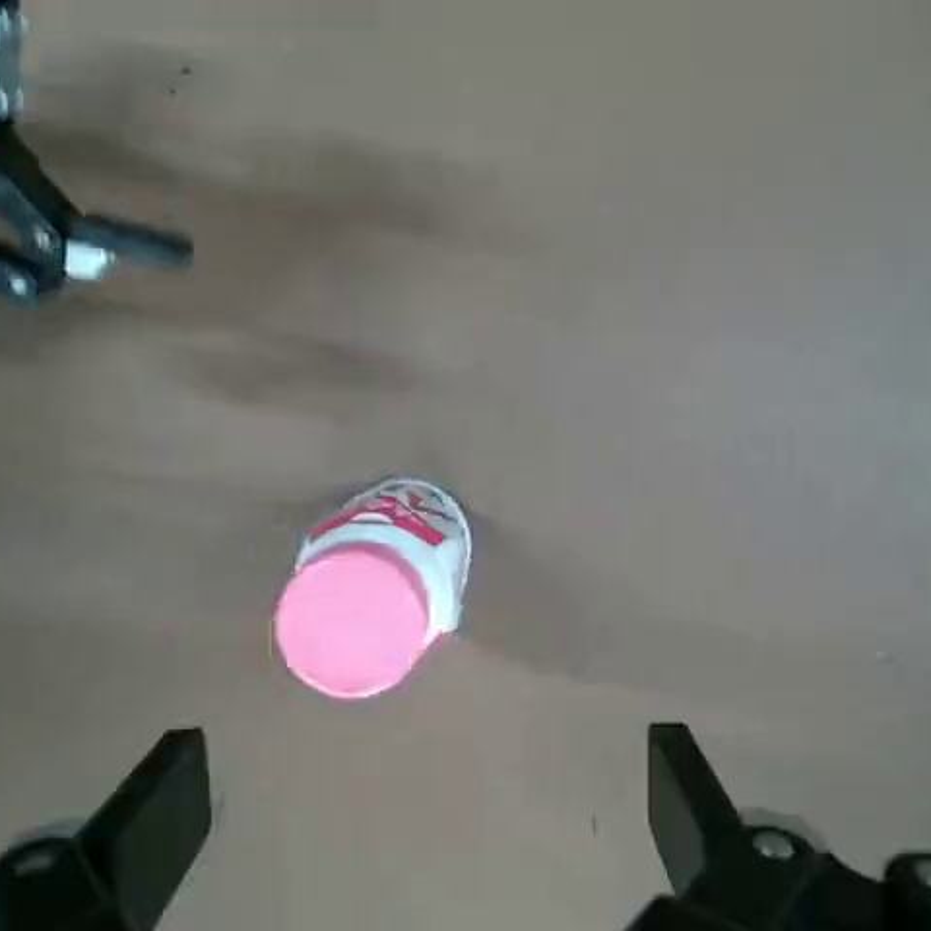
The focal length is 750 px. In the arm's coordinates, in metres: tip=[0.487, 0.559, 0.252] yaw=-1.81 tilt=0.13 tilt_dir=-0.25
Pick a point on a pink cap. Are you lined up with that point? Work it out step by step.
Pink cap: pixel (353, 617)
Where the gripper would land: (461, 578)
Gap right in the picture ≈ -0.022 m
Gap up in the picture ≈ 0.018 m (measured parallel to the ground, though from here the point appears below the landing spot)
Picture right, in the arm's axes = (cos(yaw), sin(yaw)) = (cos(-1.81), sin(-1.81)) = (-0.237, -0.972)
Picture up, in the arm's axes = (-sin(yaw), cos(yaw)) = (0.972, -0.237)
Move = gap right × picture right + gap up × picture up = -0.022 × (-0.237, -0.972) + 0.018 × (0.972, -0.237) = (0.023, 0.017) m
New position = tip + move = (0.487, 0.559) + (0.023, 0.017) = (0.510, 0.576) m
Distance to move = √(0.023² + 0.017²) = 0.029 m
Lined up (within 0.02 m)? 0.029 ≥ 0.02, so no
